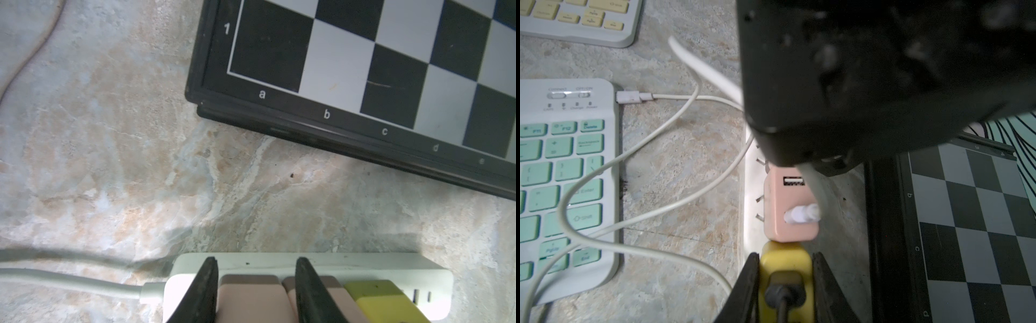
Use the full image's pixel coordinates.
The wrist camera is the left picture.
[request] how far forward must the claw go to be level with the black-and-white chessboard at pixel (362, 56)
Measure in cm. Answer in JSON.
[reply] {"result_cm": 5}
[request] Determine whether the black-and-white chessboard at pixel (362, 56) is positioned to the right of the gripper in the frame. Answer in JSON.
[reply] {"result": true}
